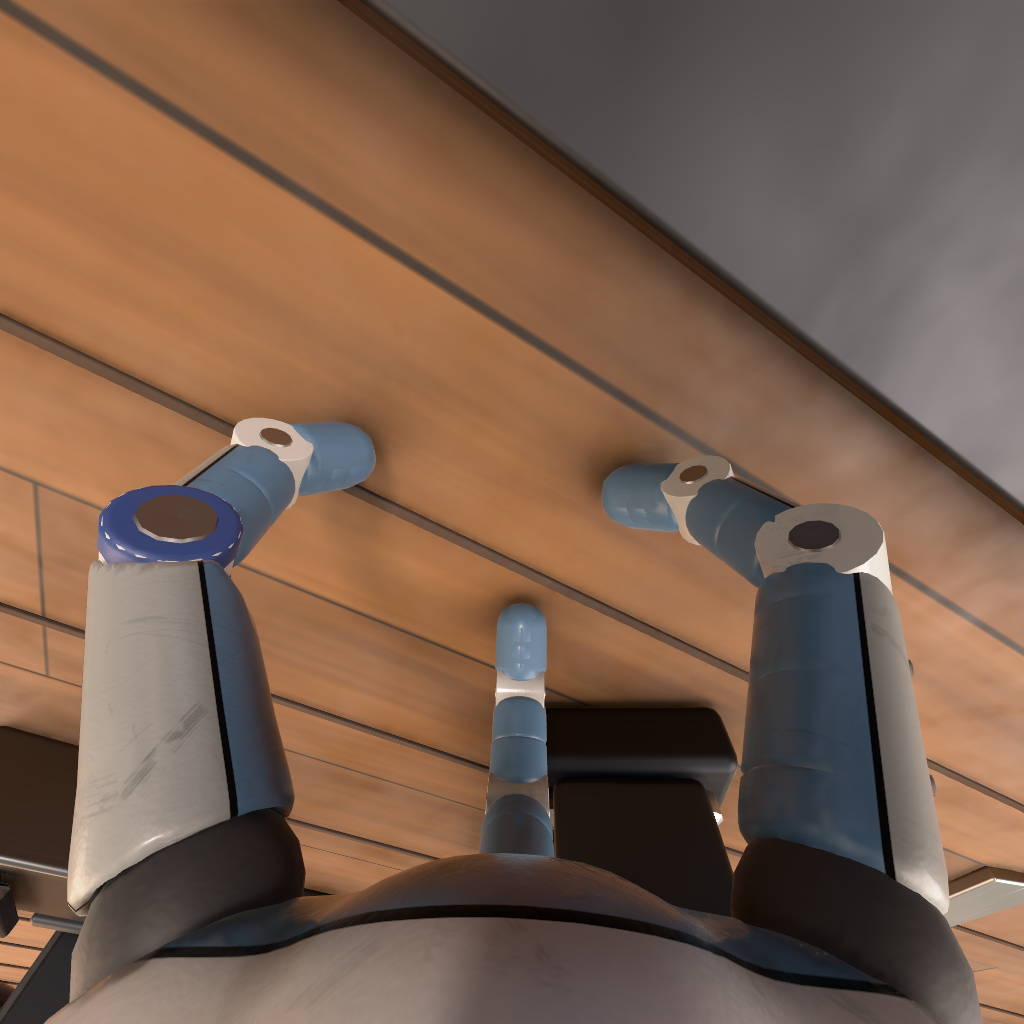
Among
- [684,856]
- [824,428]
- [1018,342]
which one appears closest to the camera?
[1018,342]

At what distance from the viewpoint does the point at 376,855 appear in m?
0.292

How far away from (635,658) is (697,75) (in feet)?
0.554

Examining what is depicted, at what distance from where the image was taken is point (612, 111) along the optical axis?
0.238 feet

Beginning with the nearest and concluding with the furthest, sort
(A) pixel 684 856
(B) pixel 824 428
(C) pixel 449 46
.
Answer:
(C) pixel 449 46
(B) pixel 824 428
(A) pixel 684 856

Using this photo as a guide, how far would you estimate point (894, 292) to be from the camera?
0.085m

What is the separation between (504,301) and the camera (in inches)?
4.04

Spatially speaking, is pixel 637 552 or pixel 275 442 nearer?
pixel 275 442

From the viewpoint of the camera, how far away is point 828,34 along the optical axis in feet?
0.219

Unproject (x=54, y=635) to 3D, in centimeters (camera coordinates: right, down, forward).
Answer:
(-19.6, 5.3, 17.7)

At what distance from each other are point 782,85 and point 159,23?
0.380 ft

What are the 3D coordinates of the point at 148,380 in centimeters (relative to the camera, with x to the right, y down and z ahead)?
(-10.2, -3.7, 11.7)

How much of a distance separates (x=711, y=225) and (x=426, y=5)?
60mm

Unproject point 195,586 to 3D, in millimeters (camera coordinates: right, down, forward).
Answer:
(-45, 11, 59)

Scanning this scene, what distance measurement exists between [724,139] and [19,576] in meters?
0.260

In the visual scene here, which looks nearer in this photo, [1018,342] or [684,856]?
[1018,342]

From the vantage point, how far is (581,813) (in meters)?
0.155

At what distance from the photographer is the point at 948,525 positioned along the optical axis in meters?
0.132

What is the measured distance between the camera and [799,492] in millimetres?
127

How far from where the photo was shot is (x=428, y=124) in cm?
8.6

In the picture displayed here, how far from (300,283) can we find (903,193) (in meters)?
0.127

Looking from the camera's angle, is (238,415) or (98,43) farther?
(238,415)

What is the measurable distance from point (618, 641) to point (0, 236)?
214 mm
